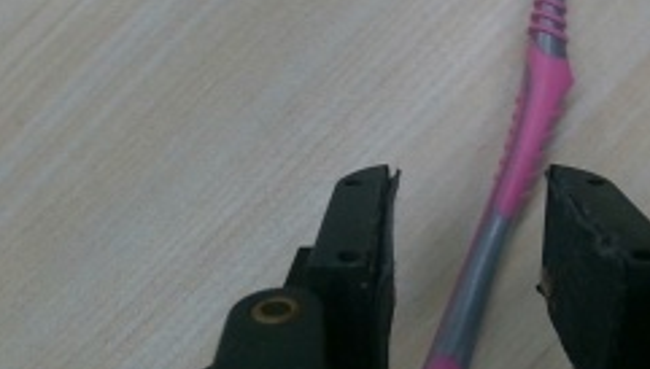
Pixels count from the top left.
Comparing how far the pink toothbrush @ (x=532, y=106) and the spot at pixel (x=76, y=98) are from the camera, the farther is the spot at pixel (x=76, y=98).
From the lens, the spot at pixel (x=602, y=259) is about 7.1 centimeters away.
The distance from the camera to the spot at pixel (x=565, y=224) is 8.6 centimeters.
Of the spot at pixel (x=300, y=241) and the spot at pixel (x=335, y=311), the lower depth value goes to the spot at pixel (x=335, y=311).
